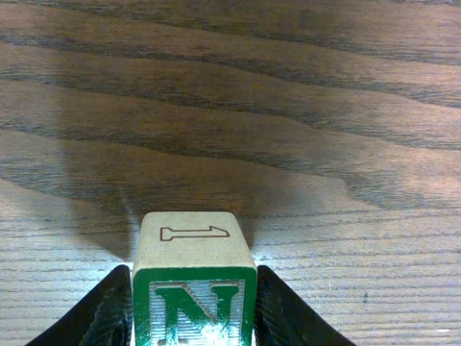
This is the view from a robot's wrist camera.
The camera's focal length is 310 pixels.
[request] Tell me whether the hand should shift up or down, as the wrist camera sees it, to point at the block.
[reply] Camera frame says up.
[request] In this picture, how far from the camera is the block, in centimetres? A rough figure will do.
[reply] It's about 7 centimetres away.
